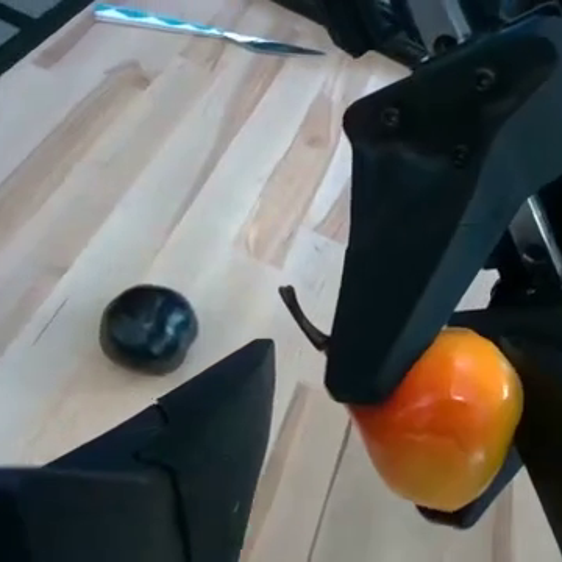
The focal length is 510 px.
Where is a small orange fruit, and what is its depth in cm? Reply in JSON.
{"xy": [447, 420], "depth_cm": 8.3}
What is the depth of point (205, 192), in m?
0.418
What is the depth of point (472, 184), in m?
0.097
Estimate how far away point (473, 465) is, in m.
0.083
